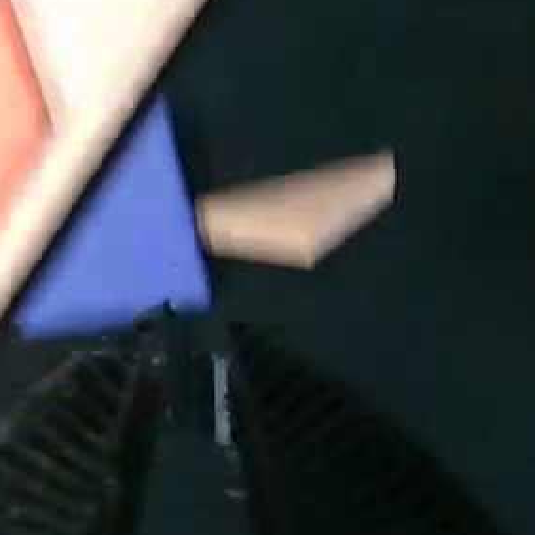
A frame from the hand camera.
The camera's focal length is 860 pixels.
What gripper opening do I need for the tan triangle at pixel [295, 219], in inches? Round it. 1 in
